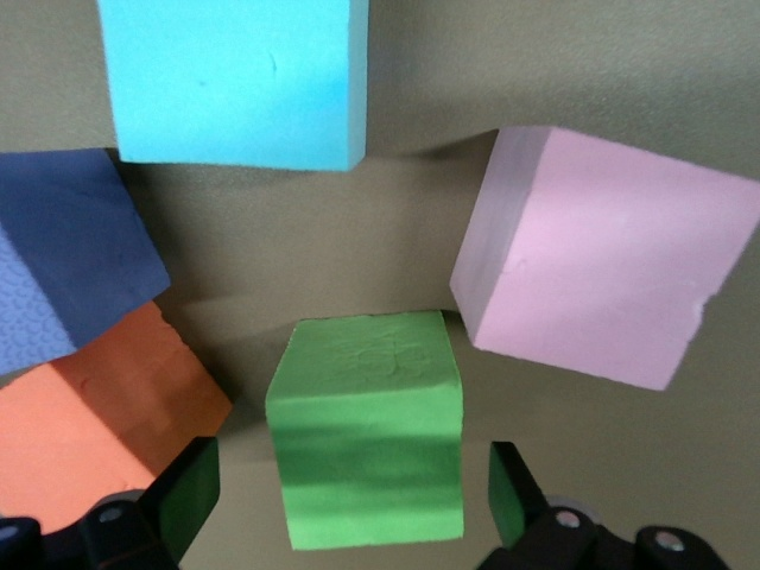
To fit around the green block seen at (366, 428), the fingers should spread 5.9 centimeters.
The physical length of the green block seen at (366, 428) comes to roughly 8.3 centimeters.
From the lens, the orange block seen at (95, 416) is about 14.4 centimeters away.
